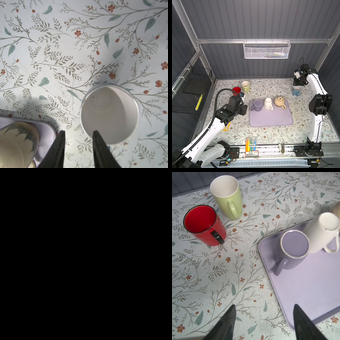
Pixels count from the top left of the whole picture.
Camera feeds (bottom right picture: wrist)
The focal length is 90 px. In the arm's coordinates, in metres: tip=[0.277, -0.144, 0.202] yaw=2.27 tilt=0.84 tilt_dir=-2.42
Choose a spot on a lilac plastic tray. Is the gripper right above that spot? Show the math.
Lilac plastic tray: at (333, 285)
Going straight down, the gripper lands at: (264, 300)
Gap right in the picture ≈ 0.206 m
Gap up in the picture ≈ 0.037 m
Picture right, in the arm's axes = (cos(yaw), sin(yaw)) = (cos(2.27), sin(2.27)) = (-0.644, 0.765)
Picture up, in the arm's axes = (-sin(yaw), cos(yaw)) = (-0.765, -0.644)
Move = gap right × picture right + gap up × picture up = 0.206 × (-0.644, 0.765) + 0.037 × (-0.765, -0.644) = (-0.161, 0.134) m
New position = tip + move = (0.277, -0.144) + (-0.161, 0.134) = (0.116, -0.010) m
Length of the move = √((-0.161)² + 0.134²) = 0.209 m
Lined up (within 0.02 m)? 0.209 ≥ 0.02, so no
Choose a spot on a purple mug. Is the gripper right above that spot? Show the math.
Purple mug: at (294, 244)
Going straight down, the gripper lands at: (264, 300)
Gap right in the picture ≈ 0.073 m
Gap up in the picture ≈ 0.120 m
Picture right, in the arm's axes = (cos(yaw), sin(yaw)) = (cos(2.27), sin(2.27)) = (-0.644, 0.765)
Picture up, in the arm's axes = (-sin(yaw), cos(yaw)) = (-0.765, -0.644)
Move = gap right × picture right + gap up × picture up = 0.073 × (-0.644, 0.765) + 0.120 × (-0.765, -0.644) = (-0.139, -0.021) m
New position = tip + move = (0.277, -0.144) + (-0.139, -0.021) = (0.138, -0.165) m
Length of the move = √((-0.139)² + (-0.021)²) = 0.141 m
Lined up (within 0.02 m)? 0.141 ≥ 0.02, so no
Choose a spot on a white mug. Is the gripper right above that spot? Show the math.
White mug: at (323, 233)
Going straight down, the gripper lands at: (264, 300)
Gap right in the picture ≈ 0.146 m
Gap up in the picture ≈ 0.145 m
Picture right, in the arm's axes = (cos(yaw), sin(yaw)) = (cos(2.27), sin(2.27)) = (-0.644, 0.765)
Picture up, in the arm's axes = (-sin(yaw), cos(yaw)) = (-0.765, -0.644)
Move = gap right × picture right + gap up × picture up = 0.146 × (-0.644, 0.765) + 0.145 × (-0.765, -0.644) = (-0.205, 0.018) m
New position = tip + move = (0.277, -0.144) + (-0.205, 0.018) = (0.072, -0.126) m
Length of the move = √((-0.205)² + 0.018²) = 0.206 m
Lined up (within 0.02 m)? 0.206 ≥ 0.02, so no
